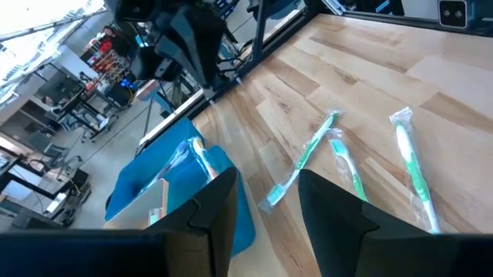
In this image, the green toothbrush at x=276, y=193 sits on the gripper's right.
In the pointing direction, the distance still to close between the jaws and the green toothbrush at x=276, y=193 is 23.8 centimetres.
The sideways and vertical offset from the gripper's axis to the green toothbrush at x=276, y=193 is 3.2 centimetres to the right and 15.3 centimetres down.
